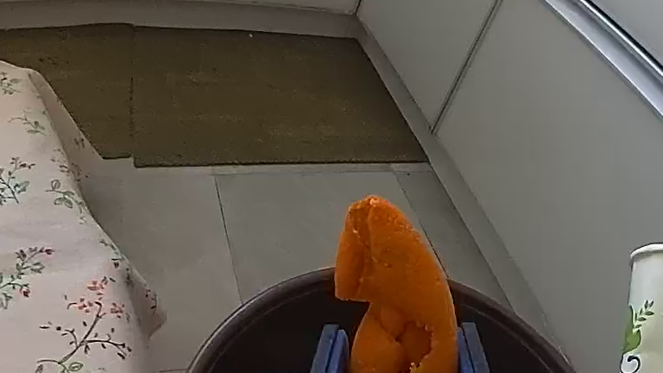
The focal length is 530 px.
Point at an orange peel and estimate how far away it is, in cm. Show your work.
Position in the image: (395, 332)
Edges: (348, 367), (458, 367)
Size in the image = 458 - 348 = 110 px
Real size ≈ 2.3 cm
Distance from the camera = focal length · real size / size in the image = 530 · 2.3 / 110 = 11.1 cm
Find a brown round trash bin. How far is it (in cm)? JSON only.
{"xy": [546, 358], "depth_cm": 33.1}
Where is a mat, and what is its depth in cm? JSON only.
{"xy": [253, 99], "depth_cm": 87.5}
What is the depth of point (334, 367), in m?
0.103
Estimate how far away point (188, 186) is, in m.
0.702
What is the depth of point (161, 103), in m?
0.791
